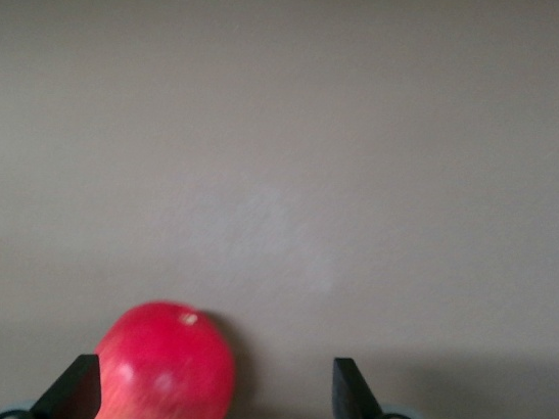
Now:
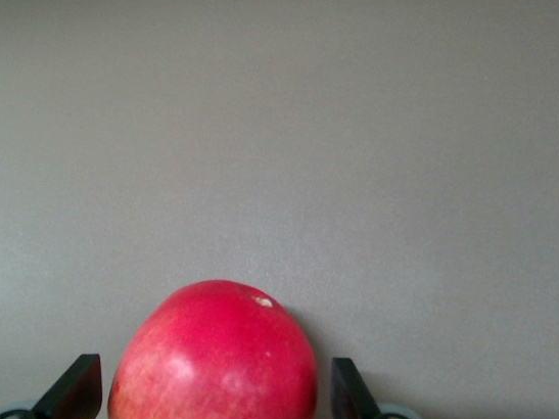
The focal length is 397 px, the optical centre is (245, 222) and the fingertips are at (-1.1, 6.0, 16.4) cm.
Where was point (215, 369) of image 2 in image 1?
[150, 374]
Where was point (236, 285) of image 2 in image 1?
[168, 307]
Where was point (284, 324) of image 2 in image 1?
[205, 334]
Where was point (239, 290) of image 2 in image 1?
[170, 311]
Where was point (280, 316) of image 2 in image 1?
[202, 328]
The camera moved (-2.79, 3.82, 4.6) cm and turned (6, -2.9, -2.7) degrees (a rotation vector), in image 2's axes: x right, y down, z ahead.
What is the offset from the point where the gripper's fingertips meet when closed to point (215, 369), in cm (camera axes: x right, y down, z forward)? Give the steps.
Same point in image 1: (150, 374)
Lens distortion: small
Without the rotation = (150, 374) rotated by (-6, 2.9, 2.7) degrees = (159, 417)
Shift in x = 159 - 215 = -56 px
Pixels from centre = 159 - 245 = -86 px
Depth = (focal length · move right - pixels from centre · move ahead) / shift = (397 · (-2.79) - (-86) · 4.6) / (-56) = (-1107.63 - (-395.6)) / (-56) = -712.03 / (-56) = 12.7 cm
Right of the camera = (x - centre x) · depth / focal length = (215 - 245) · 12.7 / 397 = -1.0 cm
Down from the camera = (y - centre y) · depth / focal length = (369 - 222) · 12.7 / 397 = 4.7 cm
From the fingertips = (right, down, depth) - fingertips = (-1.0, 4.7, 12.7) - (-1.1, 6.0, 16.4) = (0.1, -1.3, -3.7) cm
Is that point where the fingertips would close? maybe
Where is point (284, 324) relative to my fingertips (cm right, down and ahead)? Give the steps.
Same point in image 1: (205, 334)
Lens distortion: small
Without the rotation = (205, 334) rotated by (-6, 2.9, 2.7) degrees = (218, 378)
Shift in x = 218 - 284 = -66 px
Pixels from centre = 218 - 245 = -27 px
Depth = (focal length · move right - pixels from centre · move ahead) / shift = (397 · (-2.79) - (-27) · 4.6) / (-66) = (-1107.63 - (-124.2)) / (-66) = -983.43 / (-66) = 14.9 cm
Right of the camera = (x - centre x) · depth / focal length = (284 - 245) · 14.9 / 397 = 1.5 cm
Down from the camera = (y - centre y) · depth / focal length = (324 - 222) · 14.9 / 397 = 3.8 cm
From the fingertips = (right, down, depth) - fingertips = (1.5, 3.8, 14.9) - (-1.1, 6.0, 16.4) = (2.6, -2.2, -1.5) cm
Is that point where the fingertips would close? no
